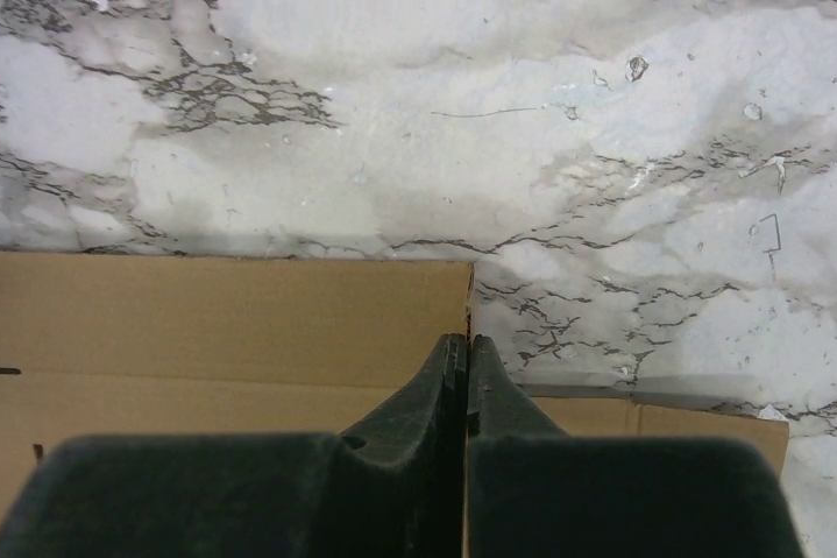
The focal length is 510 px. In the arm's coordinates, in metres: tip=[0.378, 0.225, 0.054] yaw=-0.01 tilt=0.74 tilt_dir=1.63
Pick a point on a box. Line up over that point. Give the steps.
Box: at (150, 344)
Going straight down, the gripper lands at: (481, 320)
Offset right in the picture ≈ -0.125 m
Offset up in the picture ≈ -0.009 m
Picture right, in the arm's axes = (cos(yaw), sin(yaw)) = (cos(-0.01), sin(-0.01)) = (1.000, -0.010)
Picture up, in the arm's axes = (-sin(yaw), cos(yaw)) = (0.010, 1.000)
Move = offset right × picture right + offset up × picture up = -0.125 × (1.000, -0.010) + (-0.009) × (0.010, 1.000) = (-0.125, -0.008) m
Goal = tip + move = (0.378, 0.225) + (-0.125, -0.008) = (0.253, 0.217) m
Length of the move = √((-0.125)² + (-0.008)²) = 0.125 m
Lined up before moving (within 0.02 m)? 0.125 ≥ 0.02, so no
